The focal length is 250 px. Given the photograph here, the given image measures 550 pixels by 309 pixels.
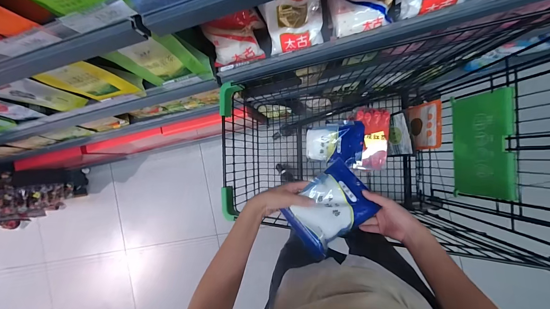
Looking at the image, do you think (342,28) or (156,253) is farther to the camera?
(156,253)

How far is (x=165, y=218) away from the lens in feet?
4.997

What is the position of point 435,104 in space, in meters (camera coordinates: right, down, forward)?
(0.447, -0.141, 0.704)

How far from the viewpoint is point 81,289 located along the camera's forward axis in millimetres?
1512

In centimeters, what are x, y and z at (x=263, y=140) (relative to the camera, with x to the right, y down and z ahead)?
(-3.9, -5.0, 88.6)

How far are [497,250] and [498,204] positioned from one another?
0.119m

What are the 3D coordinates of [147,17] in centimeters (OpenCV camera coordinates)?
(-18.8, -20.3, 37.2)

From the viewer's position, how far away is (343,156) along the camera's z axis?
0.789 m

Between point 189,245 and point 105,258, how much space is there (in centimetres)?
59.9

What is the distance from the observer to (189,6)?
380 mm

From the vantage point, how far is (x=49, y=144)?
984 mm

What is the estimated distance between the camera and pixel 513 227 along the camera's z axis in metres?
0.565

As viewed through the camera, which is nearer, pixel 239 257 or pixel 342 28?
pixel 239 257

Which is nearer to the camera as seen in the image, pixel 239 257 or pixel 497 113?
pixel 239 257

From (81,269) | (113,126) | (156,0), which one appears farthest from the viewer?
(81,269)

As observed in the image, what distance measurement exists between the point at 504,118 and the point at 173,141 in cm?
130.5

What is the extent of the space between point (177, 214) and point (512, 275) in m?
1.804

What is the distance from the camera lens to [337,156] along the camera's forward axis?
2.649 feet

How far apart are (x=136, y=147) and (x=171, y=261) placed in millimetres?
639

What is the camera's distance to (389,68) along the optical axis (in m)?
1.004

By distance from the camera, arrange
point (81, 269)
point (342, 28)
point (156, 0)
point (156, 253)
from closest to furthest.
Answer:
point (156, 0) → point (342, 28) → point (156, 253) → point (81, 269)

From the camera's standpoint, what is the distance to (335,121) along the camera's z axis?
86.7cm

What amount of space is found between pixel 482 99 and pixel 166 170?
1.425 m
